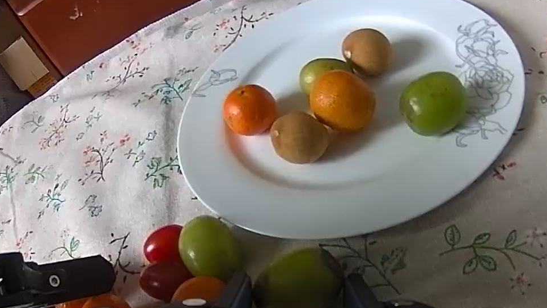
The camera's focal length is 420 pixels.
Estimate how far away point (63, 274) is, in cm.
15.1
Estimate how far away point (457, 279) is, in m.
0.156
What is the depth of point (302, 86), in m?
0.235
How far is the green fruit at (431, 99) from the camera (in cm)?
19.3
